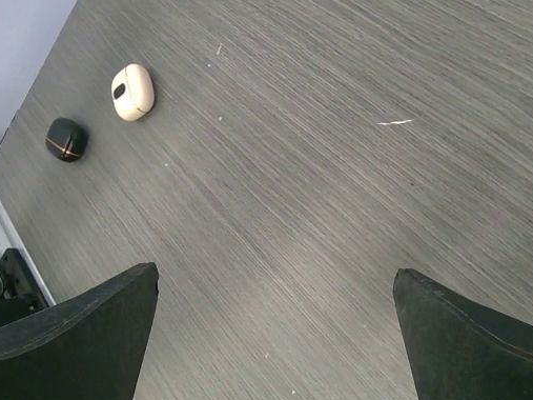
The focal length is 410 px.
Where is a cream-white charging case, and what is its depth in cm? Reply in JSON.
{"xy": [130, 85], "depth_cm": 39.8}
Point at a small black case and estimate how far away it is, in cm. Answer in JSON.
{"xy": [65, 137], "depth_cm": 44.5}
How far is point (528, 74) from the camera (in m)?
0.25
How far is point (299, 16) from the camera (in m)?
0.34
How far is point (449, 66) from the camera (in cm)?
27.7
